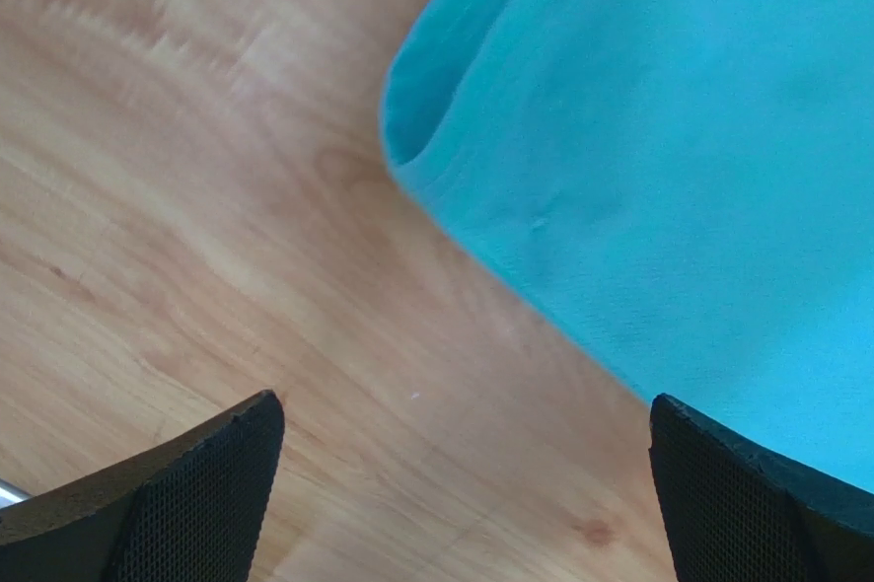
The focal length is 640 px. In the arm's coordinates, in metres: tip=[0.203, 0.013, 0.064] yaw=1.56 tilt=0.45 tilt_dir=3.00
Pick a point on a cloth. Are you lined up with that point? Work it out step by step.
Cloth: pixel (755, 161)
Spot straight below the gripper: (453, 307)
Gap right in the picture ≈ 0.089 m
Gap up in the picture ≈ 0.046 m
Picture right, in the arm's axes = (cos(yaw), sin(yaw)) = (cos(1.56), sin(1.56)) = (0.011, 1.000)
Picture up, in the arm's axes = (-sin(yaw), cos(yaw)) = (-1.000, 0.011)
Move = gap right * picture right + gap up * picture up = 0.089 * (0.011, 1.000) + 0.046 * (-1.000, 0.011) = (-0.045, 0.090) m
Goal = tip + move = (0.203, 0.013) + (-0.045, 0.090) = (0.158, 0.103) m
Length of the move = sqrt((-0.045)^2 + 0.090^2) = 0.101 m
Lined up (within 0.02 m)? 0.101 >= 0.02, so no
